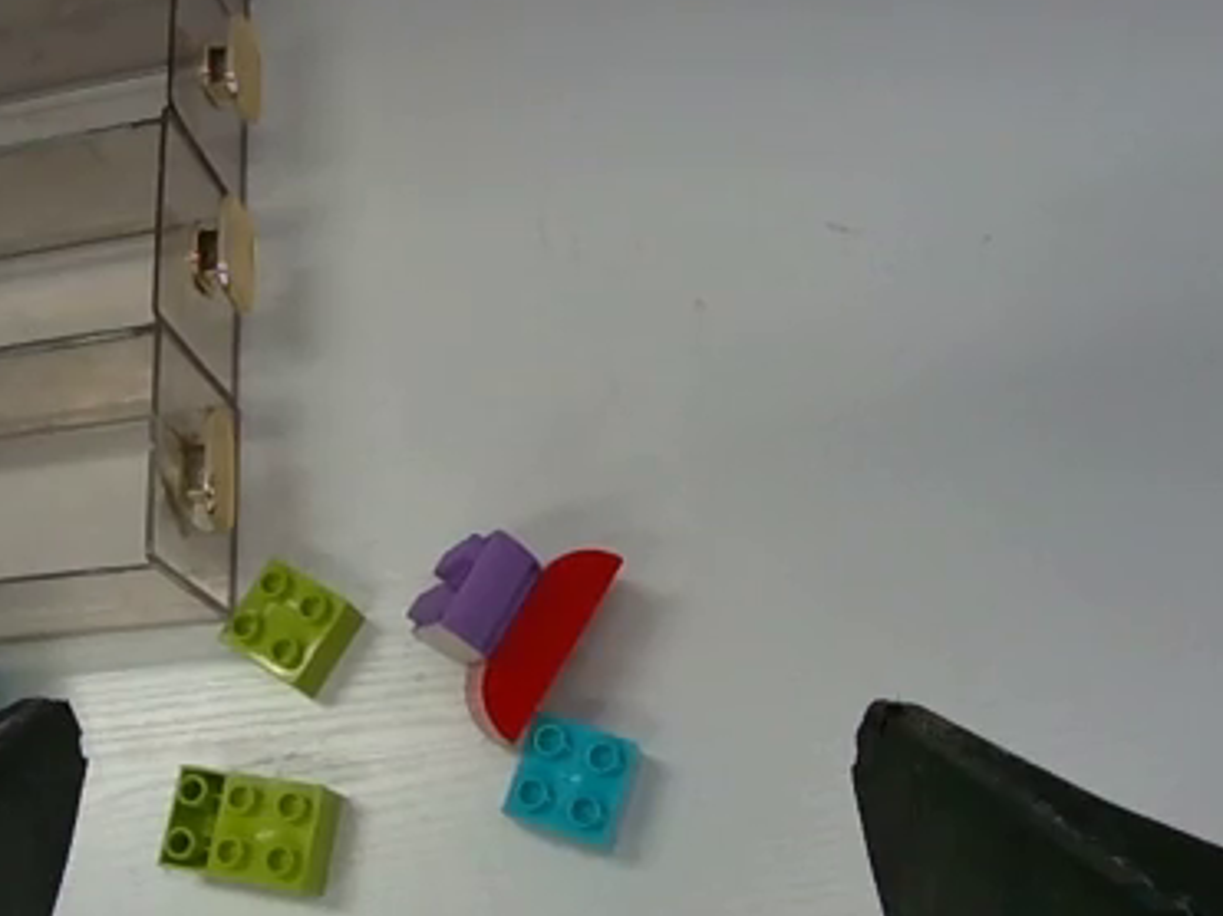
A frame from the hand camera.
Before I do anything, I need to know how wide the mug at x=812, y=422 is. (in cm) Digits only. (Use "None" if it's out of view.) None
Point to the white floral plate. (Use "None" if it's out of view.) None
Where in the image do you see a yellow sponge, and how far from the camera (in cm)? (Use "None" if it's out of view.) None
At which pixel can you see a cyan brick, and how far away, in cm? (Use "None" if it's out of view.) x=571, y=779, 37.4 cm
